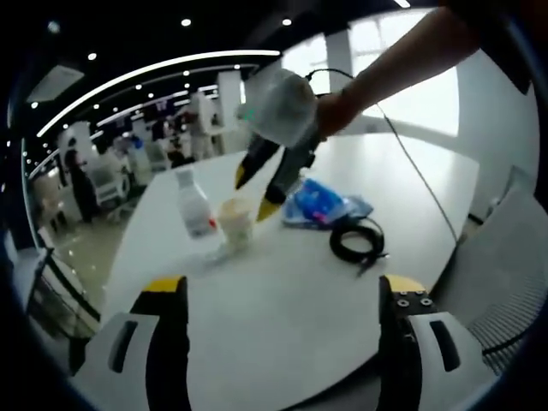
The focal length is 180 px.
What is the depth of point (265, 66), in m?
4.398
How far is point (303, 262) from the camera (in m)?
0.301
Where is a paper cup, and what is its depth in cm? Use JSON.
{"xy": [235, 220], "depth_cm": 30.6}
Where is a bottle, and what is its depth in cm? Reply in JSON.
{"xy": [194, 209], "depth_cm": 26.3}
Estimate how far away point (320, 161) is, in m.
0.818
